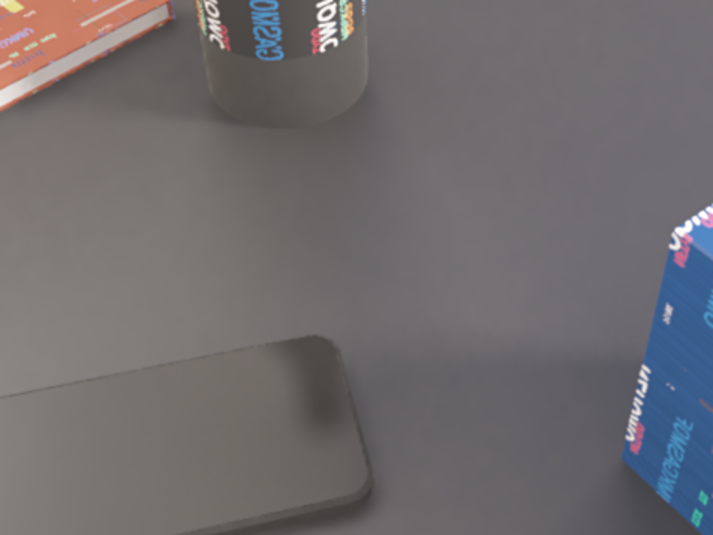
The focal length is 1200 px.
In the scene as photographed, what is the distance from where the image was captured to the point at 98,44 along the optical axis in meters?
0.585

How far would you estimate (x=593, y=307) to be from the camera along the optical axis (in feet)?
1.551

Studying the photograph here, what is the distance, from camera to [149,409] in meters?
0.439

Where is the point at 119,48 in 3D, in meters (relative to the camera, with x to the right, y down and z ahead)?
(-0.116, -0.107, 0.592)

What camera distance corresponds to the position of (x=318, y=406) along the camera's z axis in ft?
1.434

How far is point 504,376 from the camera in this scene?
452 millimetres

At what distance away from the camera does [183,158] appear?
1.768ft

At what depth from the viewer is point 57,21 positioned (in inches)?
23.18

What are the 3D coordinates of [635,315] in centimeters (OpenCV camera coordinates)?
(11.1, 1.9, 46.9)

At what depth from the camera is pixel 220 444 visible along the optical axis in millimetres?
428

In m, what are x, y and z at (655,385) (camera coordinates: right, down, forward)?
(0.097, 0.038, 0.383)

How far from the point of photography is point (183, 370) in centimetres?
45.0
